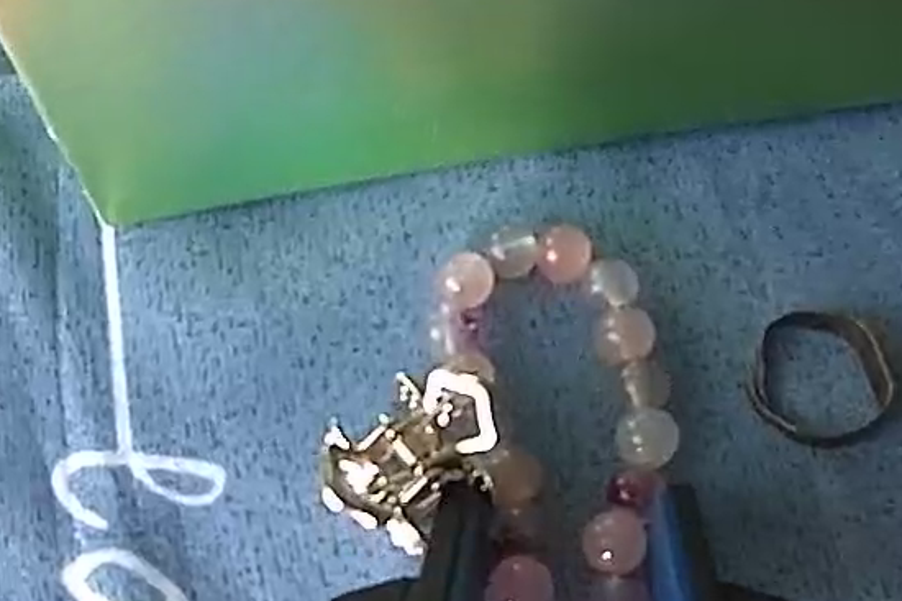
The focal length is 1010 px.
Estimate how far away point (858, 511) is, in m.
0.134
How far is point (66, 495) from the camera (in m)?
0.128
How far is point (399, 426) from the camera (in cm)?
13.4
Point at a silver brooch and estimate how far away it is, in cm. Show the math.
Location: (386, 480)
Edges: (352, 519), (465, 373)
Apparent size = √((465 - 352)² + (519 - 373)²) = 185 px
Real size ≈ 2.5 cm
Depth = focal length · real size / apparent size = 1010 · 2.5 / 185 = 13.6 cm
